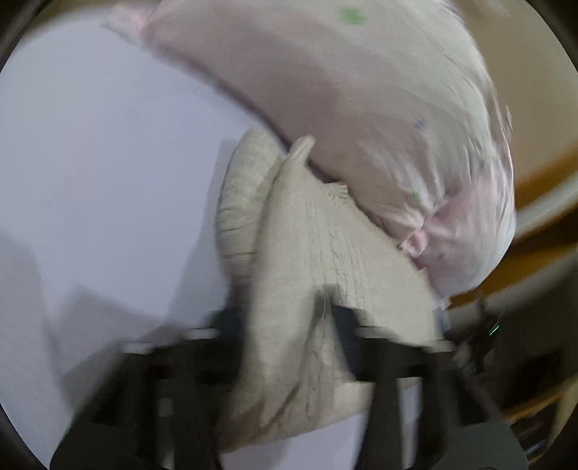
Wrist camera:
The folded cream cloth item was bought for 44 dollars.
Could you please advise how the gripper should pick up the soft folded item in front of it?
Close the fingers gently around a fold of the fabric and lift slowly so it doesn't snag or slip.
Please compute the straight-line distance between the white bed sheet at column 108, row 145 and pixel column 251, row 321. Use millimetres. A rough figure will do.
The 3D distance between the white bed sheet at column 108, row 145 and pixel column 251, row 321 comes to 106mm.
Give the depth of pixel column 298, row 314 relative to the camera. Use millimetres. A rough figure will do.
The scene depth at pixel column 298, row 314 is 103mm.
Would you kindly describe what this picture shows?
A folded cream cloth item lies on a pale sheet beside a pillow, with dark gripper fingers at the bottom edge.
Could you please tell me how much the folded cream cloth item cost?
The folded cream cloth item cost 44 dollars.
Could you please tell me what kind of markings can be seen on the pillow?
Faint, scattered coloured markings
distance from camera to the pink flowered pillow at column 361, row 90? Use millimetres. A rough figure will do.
Looking through the camera, the pink flowered pillow at column 361, row 90 is about 172mm away.
